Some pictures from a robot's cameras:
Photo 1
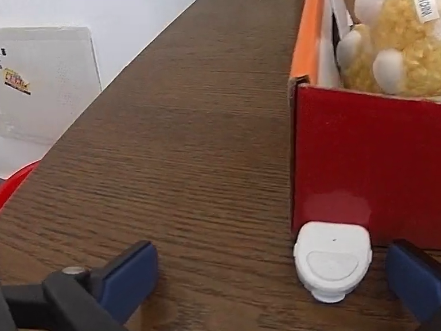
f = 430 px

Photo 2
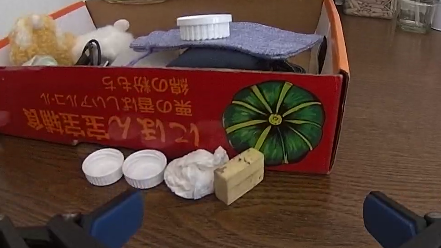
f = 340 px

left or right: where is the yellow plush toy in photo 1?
right
